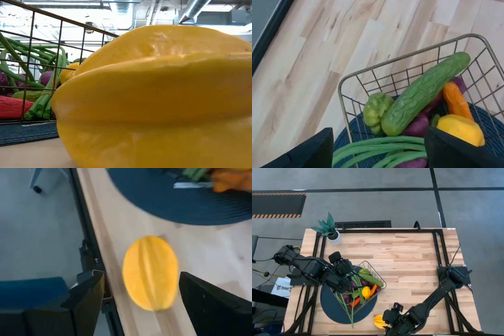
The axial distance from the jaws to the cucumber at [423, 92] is 0.175 meters.
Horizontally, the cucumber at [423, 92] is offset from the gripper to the right.
